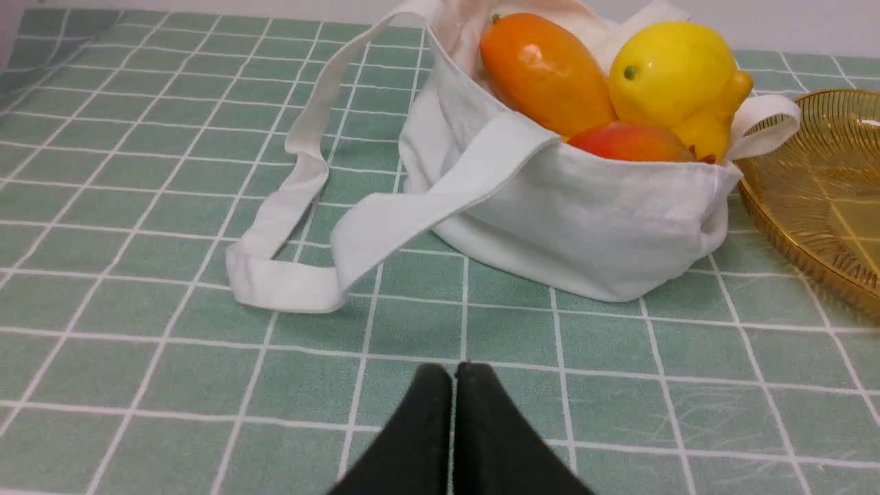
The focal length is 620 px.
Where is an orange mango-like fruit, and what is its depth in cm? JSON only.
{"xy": [548, 81], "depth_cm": 36.2}
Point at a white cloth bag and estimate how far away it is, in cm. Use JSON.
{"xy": [594, 224], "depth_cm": 27.8}
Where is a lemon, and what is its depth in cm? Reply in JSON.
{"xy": [674, 67], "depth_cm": 32.3}
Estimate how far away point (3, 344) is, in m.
0.28
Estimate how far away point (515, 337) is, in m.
0.30
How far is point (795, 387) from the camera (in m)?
0.29
